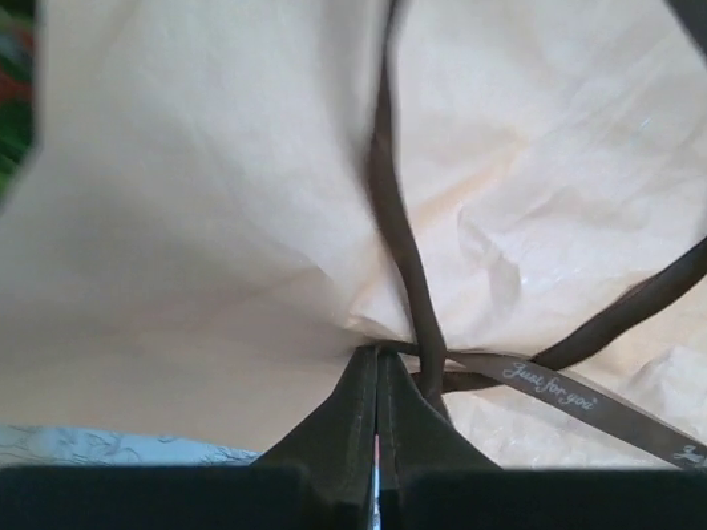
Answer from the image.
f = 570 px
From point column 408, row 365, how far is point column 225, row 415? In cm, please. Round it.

6 centimeters

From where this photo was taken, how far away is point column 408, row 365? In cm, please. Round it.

15 centimeters

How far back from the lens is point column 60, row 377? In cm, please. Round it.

15 centimeters

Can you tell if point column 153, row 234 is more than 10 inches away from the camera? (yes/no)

No

